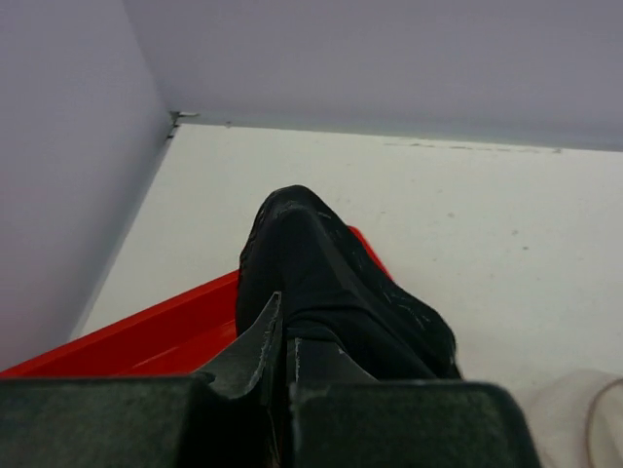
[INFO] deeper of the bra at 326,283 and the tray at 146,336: The tray.
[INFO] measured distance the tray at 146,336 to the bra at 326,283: 0.35 m.
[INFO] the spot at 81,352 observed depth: 0.38 m.
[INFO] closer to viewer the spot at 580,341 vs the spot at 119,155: The spot at 580,341.
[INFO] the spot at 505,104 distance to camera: 0.62 m.
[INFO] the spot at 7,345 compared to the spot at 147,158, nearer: The spot at 7,345.
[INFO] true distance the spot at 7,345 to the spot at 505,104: 0.76 m.
